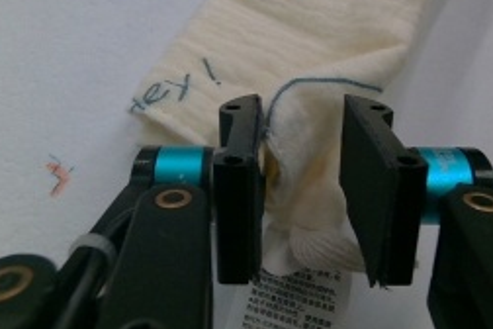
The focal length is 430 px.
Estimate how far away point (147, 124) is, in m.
0.13
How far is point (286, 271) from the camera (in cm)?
9.9
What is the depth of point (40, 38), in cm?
15.3
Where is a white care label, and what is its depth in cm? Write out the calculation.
Location: (286, 312)
Edges: (231, 308), (345, 308)
Span in the image = 345 − 231 = 114 px
Actual span ≈ 2.9 cm
Distance = focal length × actual span / span in the image = 430 × 2.9 / 114 = 10.9 cm
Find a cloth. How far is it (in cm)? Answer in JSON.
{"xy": [298, 34], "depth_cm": 14.1}
